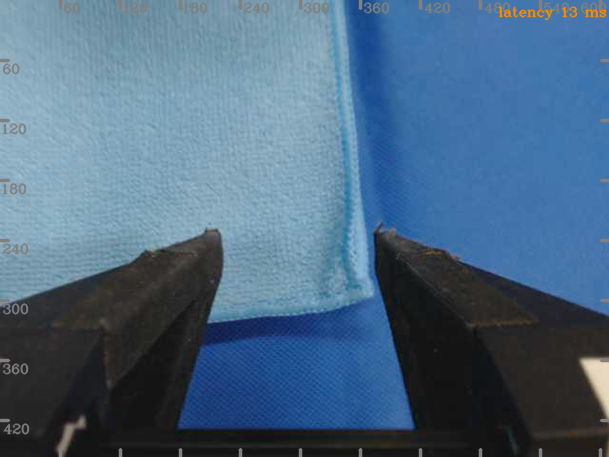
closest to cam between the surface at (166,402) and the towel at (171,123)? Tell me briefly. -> The surface at (166,402).
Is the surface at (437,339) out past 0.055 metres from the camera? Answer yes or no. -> Yes
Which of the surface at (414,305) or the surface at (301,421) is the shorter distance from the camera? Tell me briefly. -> The surface at (414,305) sits closer.
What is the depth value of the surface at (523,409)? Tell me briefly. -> About 0.082 metres from the camera.
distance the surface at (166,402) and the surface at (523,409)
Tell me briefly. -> Roughly 0.074 metres.
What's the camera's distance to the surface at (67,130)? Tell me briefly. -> Around 0.203 metres.
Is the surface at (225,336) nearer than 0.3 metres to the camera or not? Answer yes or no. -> Yes
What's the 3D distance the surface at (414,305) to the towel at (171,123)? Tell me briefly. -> Around 0.114 metres.
